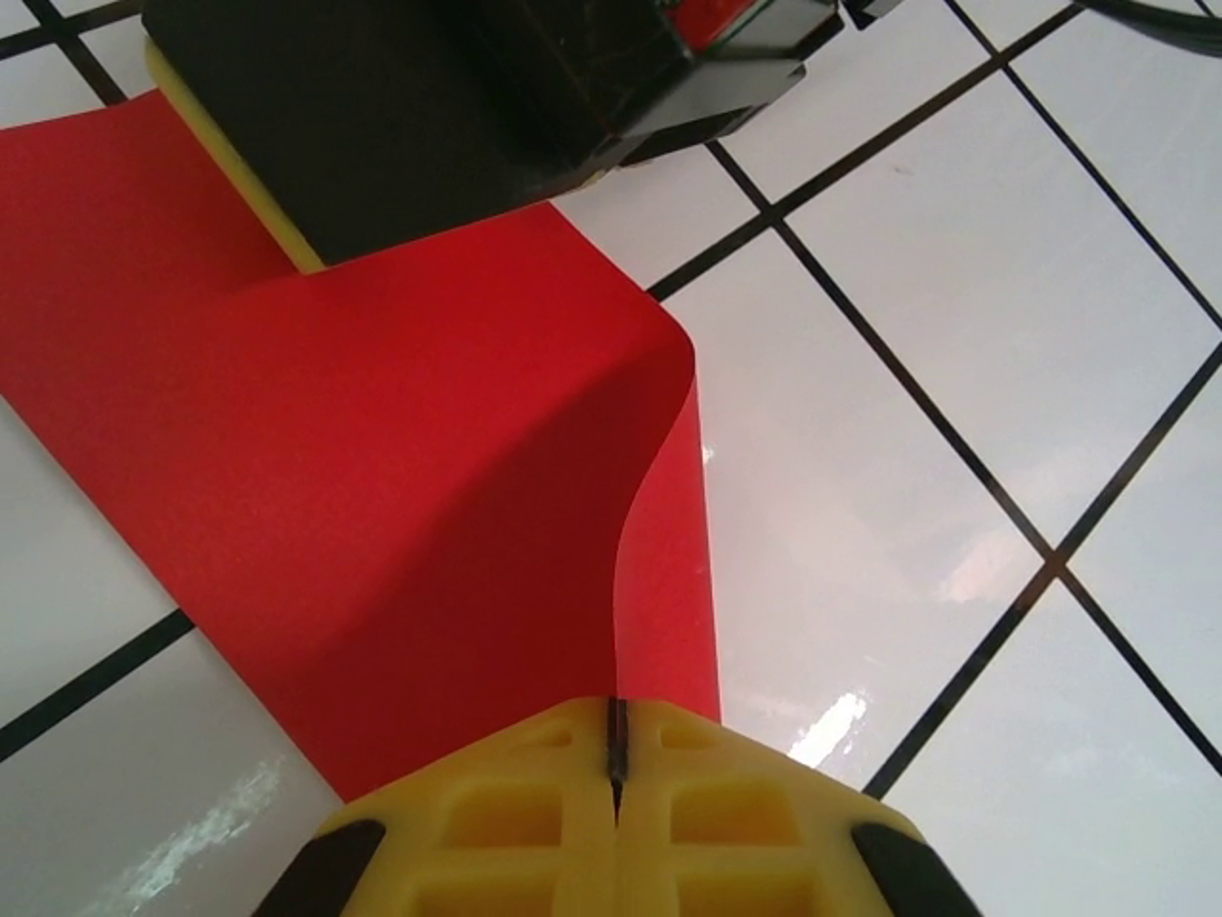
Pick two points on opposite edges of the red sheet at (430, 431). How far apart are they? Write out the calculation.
Physical size ~ 10.6 cm
Edges: (59, 460), (693, 412)
Apparent size = sqrt((693 - 59)**2 + (460 - 412)**2) = 636 px
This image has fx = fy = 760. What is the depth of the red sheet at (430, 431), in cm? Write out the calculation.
Depth = focal length * physical size / apparent size = 760 * 10.6 / 636 = 12.7 cm
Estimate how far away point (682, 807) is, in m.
0.071
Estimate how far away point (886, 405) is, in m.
0.165
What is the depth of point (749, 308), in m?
0.161
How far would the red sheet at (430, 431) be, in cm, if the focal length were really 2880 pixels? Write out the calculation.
Depth = focal length * physical size / apparent size = 2880 * 10.6 / 636 = 48.0 cm
